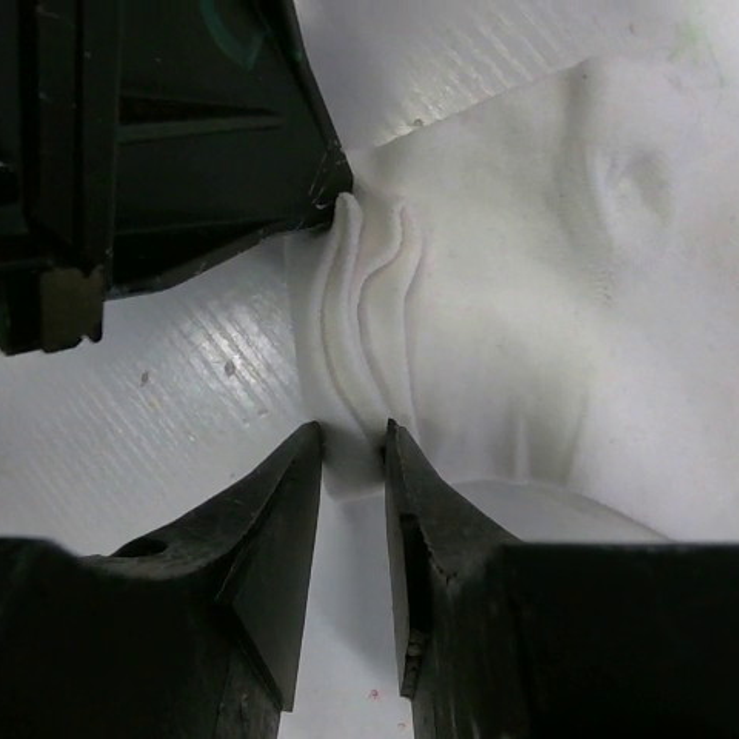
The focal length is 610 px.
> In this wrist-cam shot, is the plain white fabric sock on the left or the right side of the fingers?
right
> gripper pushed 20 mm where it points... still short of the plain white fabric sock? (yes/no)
yes
